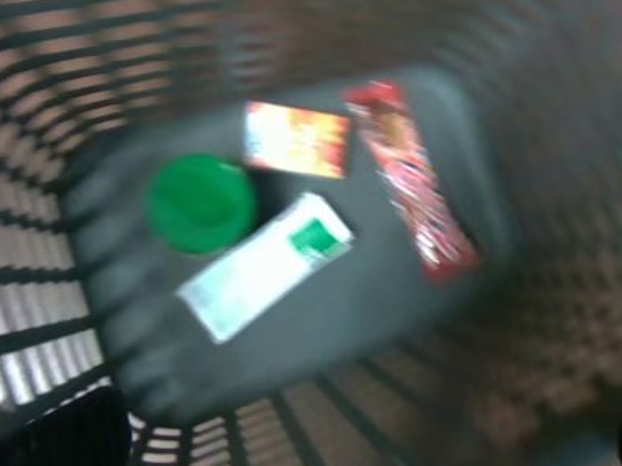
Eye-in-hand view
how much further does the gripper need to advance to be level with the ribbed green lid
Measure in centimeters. About 24.4 cm
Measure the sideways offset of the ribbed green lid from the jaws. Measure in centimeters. Left: 11.0 cm
